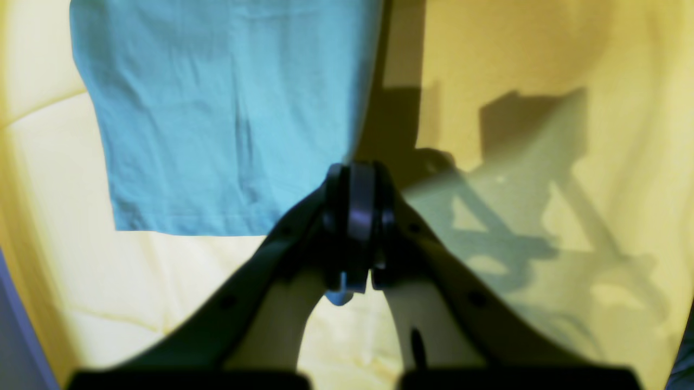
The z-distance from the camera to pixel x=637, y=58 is 135 millimeters.
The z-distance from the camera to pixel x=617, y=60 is 137 millimeters.
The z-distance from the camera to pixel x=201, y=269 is 252 millimeters.
